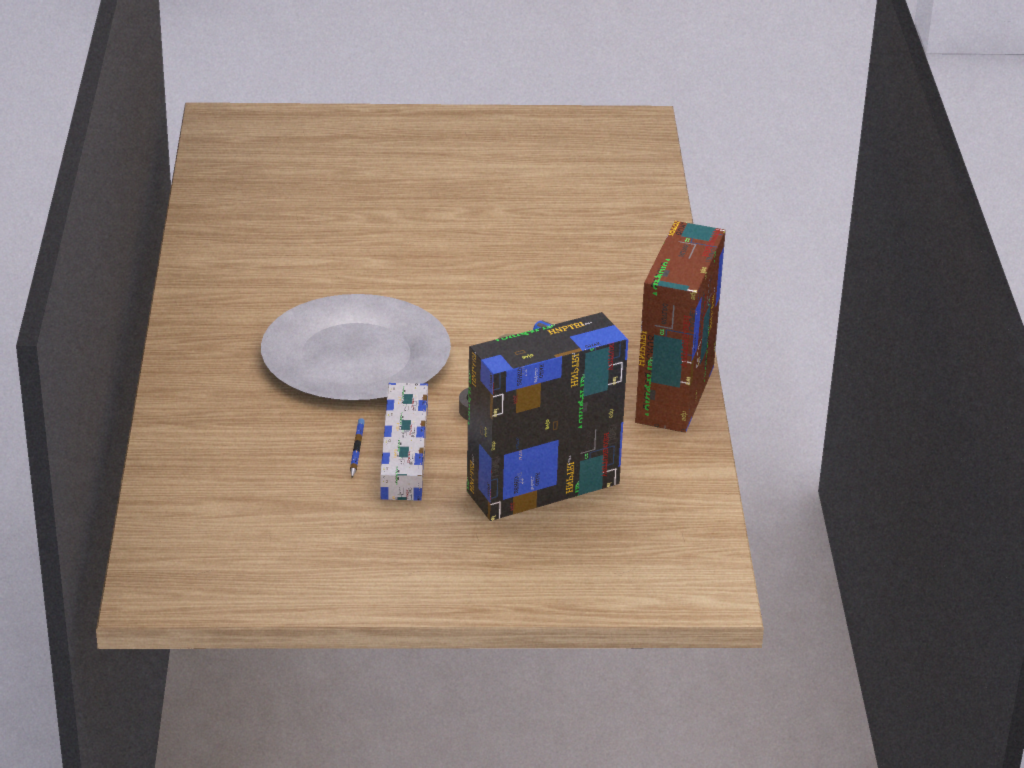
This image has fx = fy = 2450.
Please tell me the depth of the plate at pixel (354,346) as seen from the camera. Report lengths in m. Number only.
3.03

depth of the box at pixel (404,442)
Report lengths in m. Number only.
2.81

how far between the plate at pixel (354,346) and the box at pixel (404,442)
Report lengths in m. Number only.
0.25

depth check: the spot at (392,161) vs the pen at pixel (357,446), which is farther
spot at (392,161)

